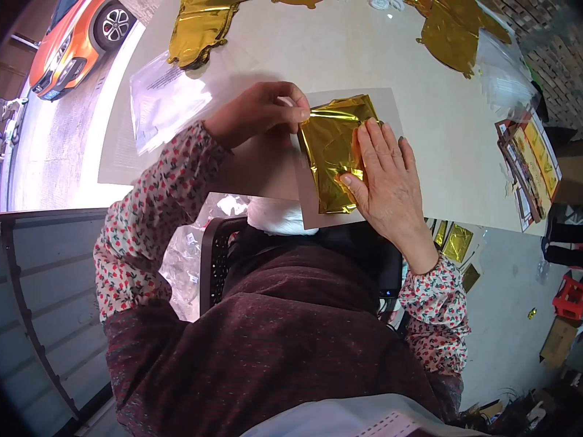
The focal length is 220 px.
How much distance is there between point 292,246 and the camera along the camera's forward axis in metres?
0.468

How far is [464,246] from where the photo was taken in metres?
0.713

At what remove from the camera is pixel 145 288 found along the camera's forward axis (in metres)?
0.211

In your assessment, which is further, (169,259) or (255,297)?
(169,259)

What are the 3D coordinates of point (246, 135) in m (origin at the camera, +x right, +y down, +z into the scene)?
(-0.053, -0.097, 0.245)

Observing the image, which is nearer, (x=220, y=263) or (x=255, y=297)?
(x=255, y=297)

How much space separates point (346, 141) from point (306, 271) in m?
0.225

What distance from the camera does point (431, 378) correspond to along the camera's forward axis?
0.185m

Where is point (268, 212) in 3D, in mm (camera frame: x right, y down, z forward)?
(-50, -13, 480)

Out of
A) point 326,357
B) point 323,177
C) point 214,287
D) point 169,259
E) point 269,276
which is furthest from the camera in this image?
point 169,259

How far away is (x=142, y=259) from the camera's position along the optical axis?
23.3 centimetres

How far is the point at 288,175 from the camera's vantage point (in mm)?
298

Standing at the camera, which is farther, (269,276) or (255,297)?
(269,276)

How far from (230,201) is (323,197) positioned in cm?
91.4

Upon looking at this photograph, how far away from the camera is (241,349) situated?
205 mm

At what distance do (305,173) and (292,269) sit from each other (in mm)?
174

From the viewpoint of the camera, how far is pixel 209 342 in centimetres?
20.5

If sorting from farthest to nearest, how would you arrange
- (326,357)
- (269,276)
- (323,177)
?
(269,276) → (323,177) → (326,357)

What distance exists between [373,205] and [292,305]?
0.545ft

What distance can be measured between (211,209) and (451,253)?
1.176 metres

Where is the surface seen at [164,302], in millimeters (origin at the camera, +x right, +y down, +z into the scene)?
(-154, 101, 224)

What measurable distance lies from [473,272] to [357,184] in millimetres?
897

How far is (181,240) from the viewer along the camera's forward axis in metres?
1.207
